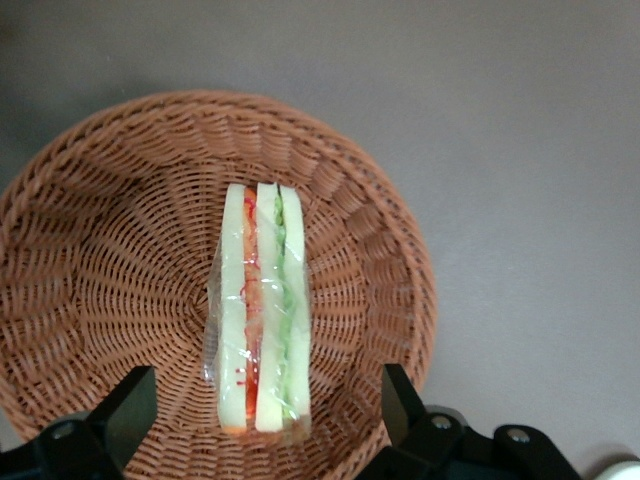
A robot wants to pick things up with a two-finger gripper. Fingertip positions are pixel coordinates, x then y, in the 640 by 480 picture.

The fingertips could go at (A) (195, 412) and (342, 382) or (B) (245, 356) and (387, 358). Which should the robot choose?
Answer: A

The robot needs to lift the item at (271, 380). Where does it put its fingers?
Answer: [[180, 347], [345, 356]]

